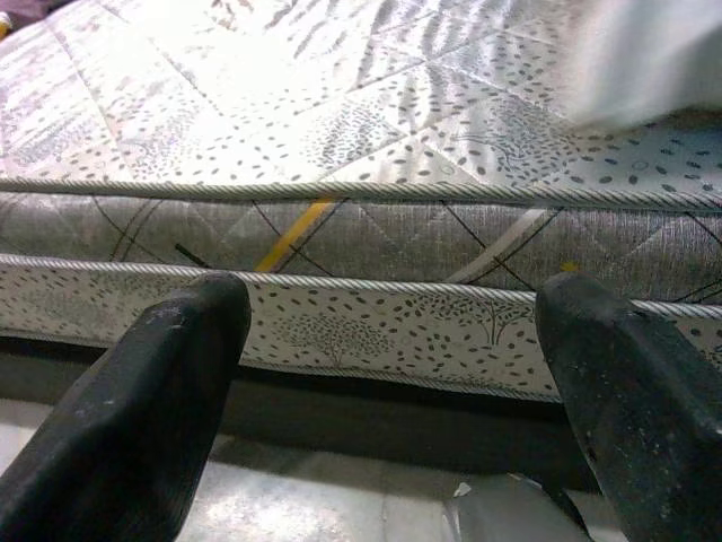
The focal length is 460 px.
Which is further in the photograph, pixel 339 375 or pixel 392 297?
pixel 339 375

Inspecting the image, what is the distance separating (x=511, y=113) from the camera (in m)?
0.359

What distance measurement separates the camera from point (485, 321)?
0.339m

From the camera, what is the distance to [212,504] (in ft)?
1.956

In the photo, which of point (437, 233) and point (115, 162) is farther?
point (115, 162)

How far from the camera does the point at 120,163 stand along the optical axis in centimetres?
39.8

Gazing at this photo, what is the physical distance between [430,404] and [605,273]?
220mm

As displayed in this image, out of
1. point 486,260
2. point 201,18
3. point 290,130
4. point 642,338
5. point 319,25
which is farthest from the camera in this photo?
point 201,18

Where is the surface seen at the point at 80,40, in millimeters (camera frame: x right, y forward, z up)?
(-419, 678, 342)

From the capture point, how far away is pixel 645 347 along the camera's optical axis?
65 millimetres

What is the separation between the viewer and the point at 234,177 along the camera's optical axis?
14.01 inches

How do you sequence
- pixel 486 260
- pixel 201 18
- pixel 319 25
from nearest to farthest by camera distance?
pixel 486 260 → pixel 319 25 → pixel 201 18

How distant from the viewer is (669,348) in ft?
0.210

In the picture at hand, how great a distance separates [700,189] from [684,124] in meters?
0.072

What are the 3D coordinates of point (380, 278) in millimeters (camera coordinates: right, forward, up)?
(13, 334, -6)

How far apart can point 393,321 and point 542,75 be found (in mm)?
251

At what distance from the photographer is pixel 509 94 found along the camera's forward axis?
0.381 metres

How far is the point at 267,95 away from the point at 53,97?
28.1 cm

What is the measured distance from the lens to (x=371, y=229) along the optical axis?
319mm

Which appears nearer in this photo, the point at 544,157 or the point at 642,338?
the point at 642,338

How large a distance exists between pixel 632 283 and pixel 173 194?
13.06 inches

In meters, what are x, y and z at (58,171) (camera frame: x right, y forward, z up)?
(-0.272, 0.407, 0.089)

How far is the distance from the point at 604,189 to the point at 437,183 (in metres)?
0.104
